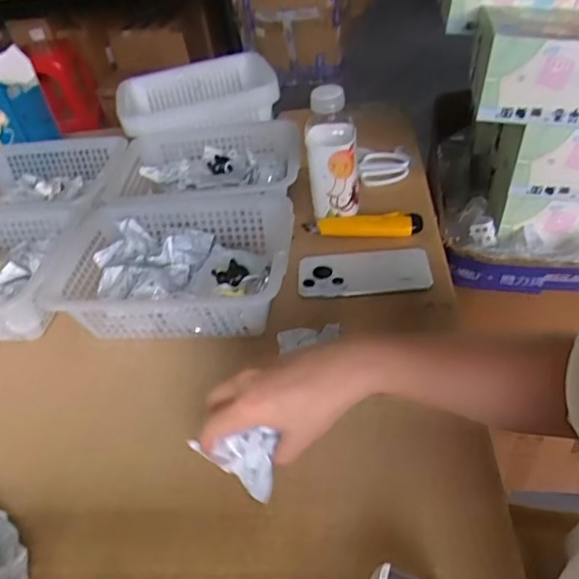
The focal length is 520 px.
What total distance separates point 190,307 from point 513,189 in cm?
45.0

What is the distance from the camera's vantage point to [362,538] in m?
0.416

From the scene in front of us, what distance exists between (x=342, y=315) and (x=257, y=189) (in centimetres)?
20.1

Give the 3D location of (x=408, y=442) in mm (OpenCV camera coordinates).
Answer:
(107, 137, 461)

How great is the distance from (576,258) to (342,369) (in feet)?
1.474

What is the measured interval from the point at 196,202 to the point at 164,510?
1.243 ft

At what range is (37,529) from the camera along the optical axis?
453 mm

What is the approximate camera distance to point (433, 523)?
0.422m

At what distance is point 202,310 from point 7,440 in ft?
0.776

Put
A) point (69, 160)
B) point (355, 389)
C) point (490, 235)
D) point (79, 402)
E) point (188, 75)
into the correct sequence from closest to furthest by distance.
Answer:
point (355, 389) < point (79, 402) < point (490, 235) < point (69, 160) < point (188, 75)

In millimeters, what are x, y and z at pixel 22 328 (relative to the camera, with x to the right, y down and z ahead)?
(-314, 45, 613)

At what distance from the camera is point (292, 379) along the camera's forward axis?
1.263ft

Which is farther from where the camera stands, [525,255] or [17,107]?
[17,107]

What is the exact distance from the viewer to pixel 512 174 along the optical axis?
26.74 inches

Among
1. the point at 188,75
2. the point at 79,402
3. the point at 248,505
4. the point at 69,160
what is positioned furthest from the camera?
the point at 188,75

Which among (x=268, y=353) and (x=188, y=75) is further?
(x=188, y=75)

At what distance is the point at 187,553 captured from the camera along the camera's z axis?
1.389 ft

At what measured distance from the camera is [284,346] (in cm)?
54.8

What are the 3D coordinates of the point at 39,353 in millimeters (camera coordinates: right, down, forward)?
(-296, 76, 616)

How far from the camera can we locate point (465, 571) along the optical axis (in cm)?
39.4

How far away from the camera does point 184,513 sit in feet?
1.466

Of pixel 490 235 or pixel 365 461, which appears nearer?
pixel 365 461

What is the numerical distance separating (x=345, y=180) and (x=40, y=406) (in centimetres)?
45.4
